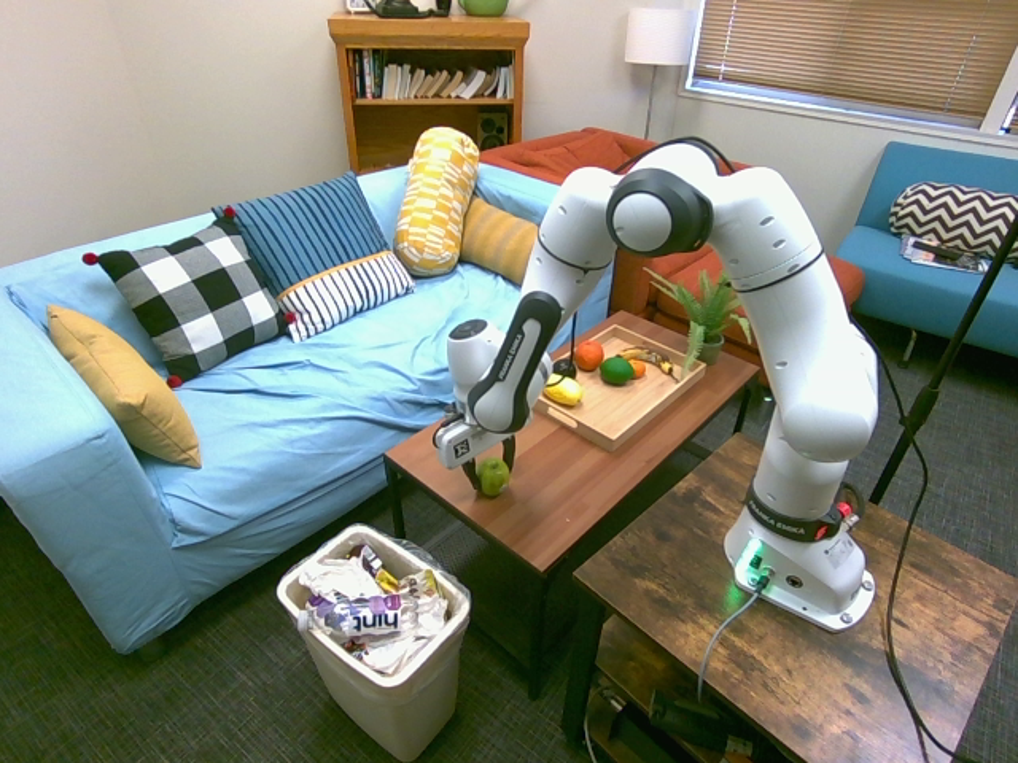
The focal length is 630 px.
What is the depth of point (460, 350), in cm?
104.0
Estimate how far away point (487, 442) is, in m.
1.170
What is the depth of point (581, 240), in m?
0.848
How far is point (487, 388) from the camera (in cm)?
96.5
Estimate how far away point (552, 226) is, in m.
0.869
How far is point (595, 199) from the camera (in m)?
0.818
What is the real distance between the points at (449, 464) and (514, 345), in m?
0.316
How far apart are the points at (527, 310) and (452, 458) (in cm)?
36.1
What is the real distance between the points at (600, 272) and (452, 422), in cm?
38.9
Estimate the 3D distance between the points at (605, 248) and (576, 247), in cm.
4.0
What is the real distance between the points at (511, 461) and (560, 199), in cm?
56.2
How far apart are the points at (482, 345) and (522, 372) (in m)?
0.129
